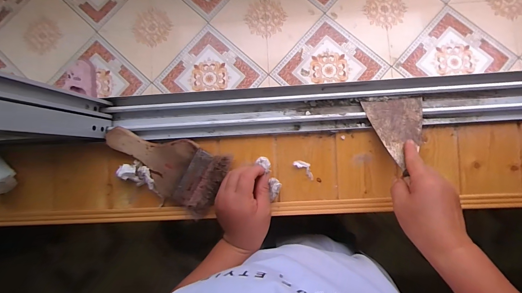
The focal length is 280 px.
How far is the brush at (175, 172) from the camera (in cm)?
43.8
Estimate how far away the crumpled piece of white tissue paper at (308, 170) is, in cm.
43.7
